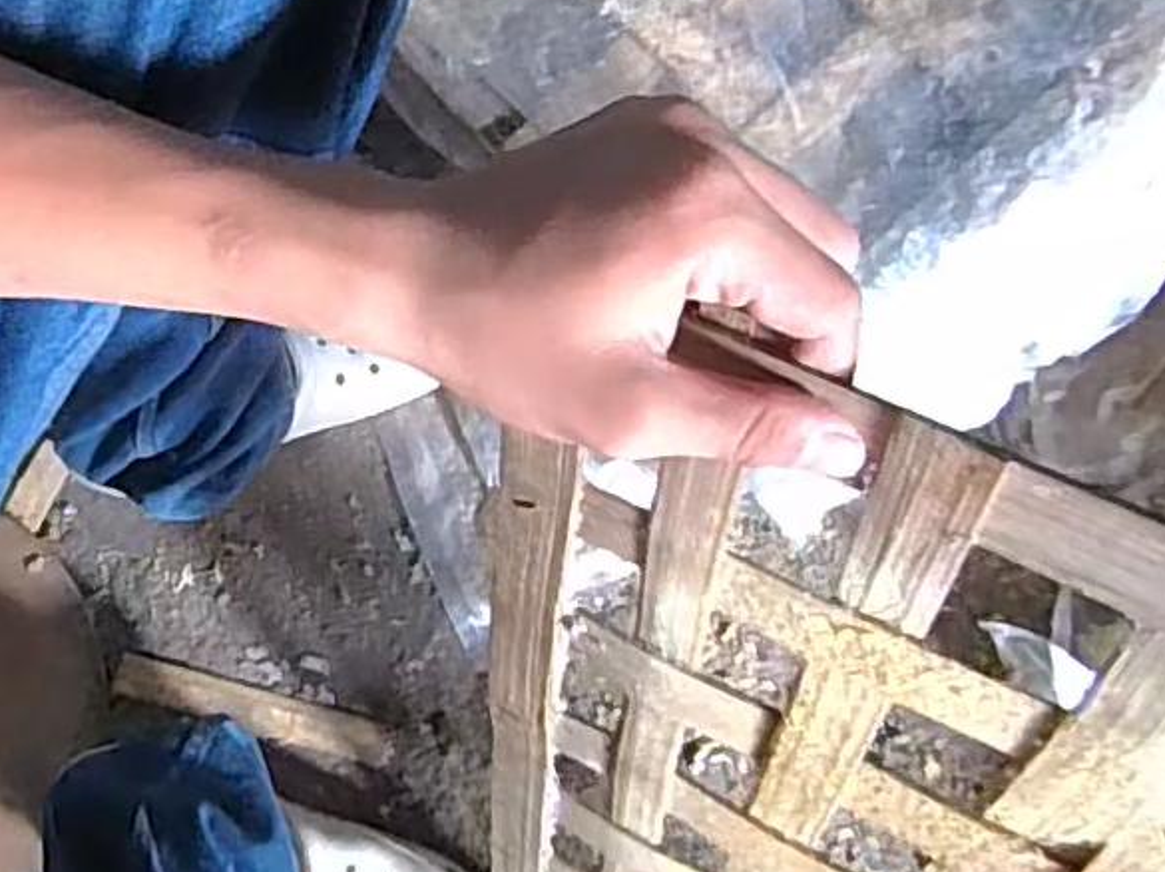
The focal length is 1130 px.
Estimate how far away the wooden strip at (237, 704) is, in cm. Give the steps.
Endpoints: (116, 669), (393, 753)
Real span ≈ 18.2 cm
Apparent span = √((393 - 116)² + (753 - 669)²) = 289 px
Depth = focal length · real span / apparent span = 1130 · 18.2 / 289 = 71.2 cm
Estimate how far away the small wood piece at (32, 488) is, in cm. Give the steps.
Endpoints: (52, 445), (12, 518)
Real span ≈ 5.4 cm
Apparent span = √((52 - 12)² + (518 - 445)²) = 83 px
Depth = focal length · real span / apparent span = 1130 · 5.4 / 83 = 73.5 cm
